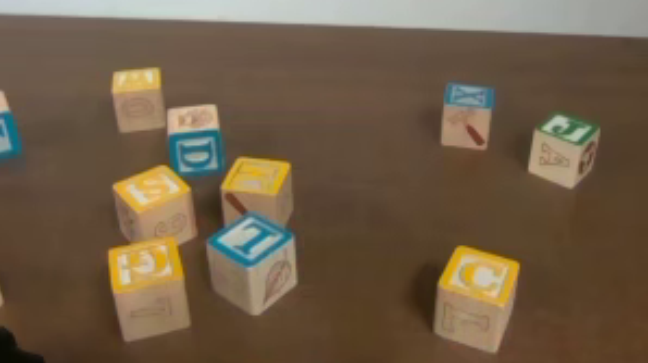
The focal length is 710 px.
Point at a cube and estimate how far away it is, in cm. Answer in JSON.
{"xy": [477, 285], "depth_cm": 30.5}
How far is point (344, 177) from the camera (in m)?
0.428
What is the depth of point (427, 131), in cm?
47.6
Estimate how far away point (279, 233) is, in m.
0.333
